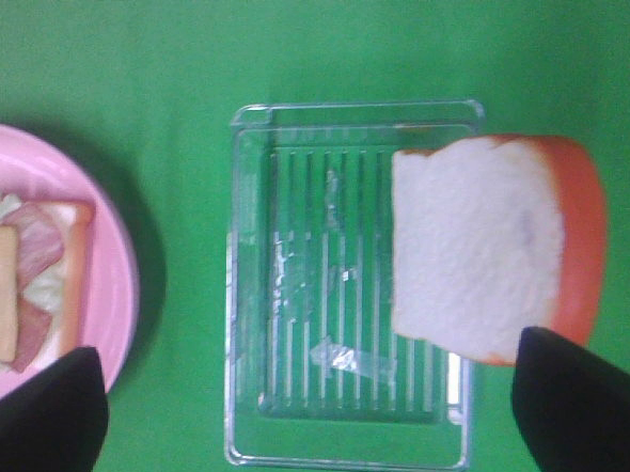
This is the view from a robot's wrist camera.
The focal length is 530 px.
To line the gripper up with the pink plate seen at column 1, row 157, it needs to move 18.8 centimetres to the left.
The remaining forward travel before the fingers are even with the pink plate is 24.8 centimetres.
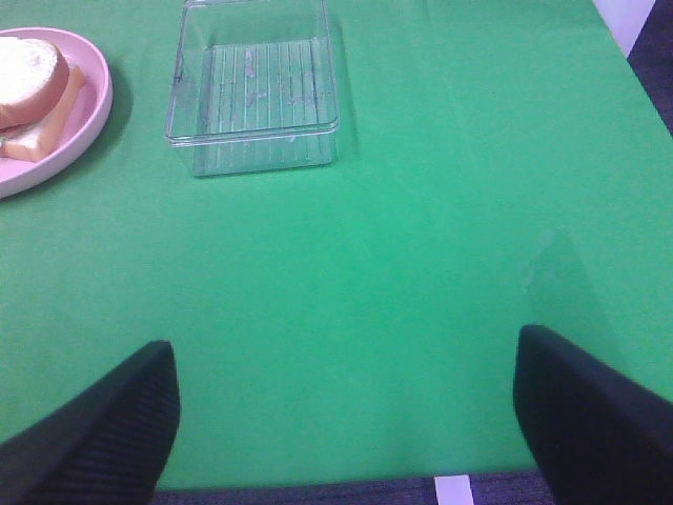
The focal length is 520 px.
To line the gripper up with the pink plate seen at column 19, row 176, it needs to move 23.9 centimetres to the left.
The remaining forward travel before the fingers are even with the pink plate is 30.3 centimetres.
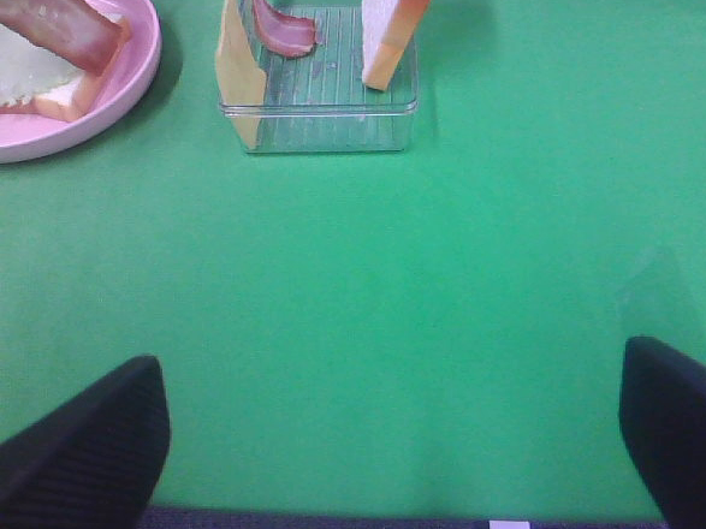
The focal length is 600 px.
To line the gripper up with the bacon strip seen at column 41, row 7, it needs to move 22.9 centimetres to the left.
The remaining forward travel before the fingers are even with the pink plate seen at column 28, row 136 is 33.9 centimetres.
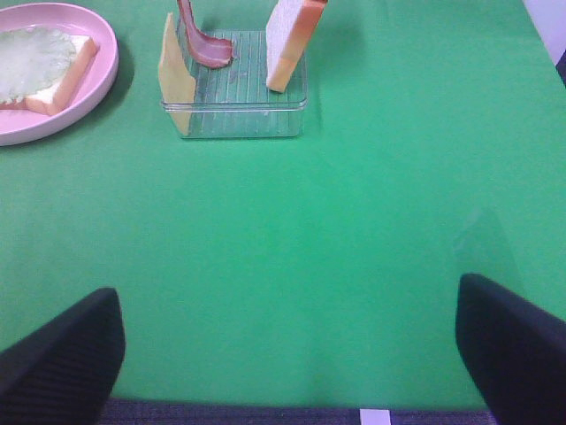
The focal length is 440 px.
To line the gripper up with the pink plate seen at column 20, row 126, it needs to move 25.1 centimetres to the left.
The remaining forward travel before the fingers are even with the pink plate is 33.9 centimetres.
